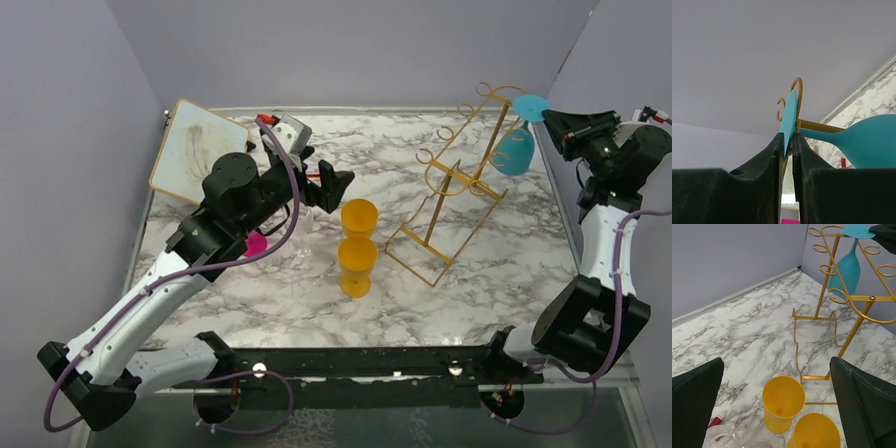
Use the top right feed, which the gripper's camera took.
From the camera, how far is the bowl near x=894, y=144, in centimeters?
16.6cm

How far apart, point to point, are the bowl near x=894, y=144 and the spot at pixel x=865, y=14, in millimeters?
390mm

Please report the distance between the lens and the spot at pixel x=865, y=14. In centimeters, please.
43.2cm

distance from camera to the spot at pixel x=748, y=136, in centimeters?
114.3cm

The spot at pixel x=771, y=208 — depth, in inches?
2.6in

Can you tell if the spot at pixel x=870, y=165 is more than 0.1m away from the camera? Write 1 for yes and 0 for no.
1

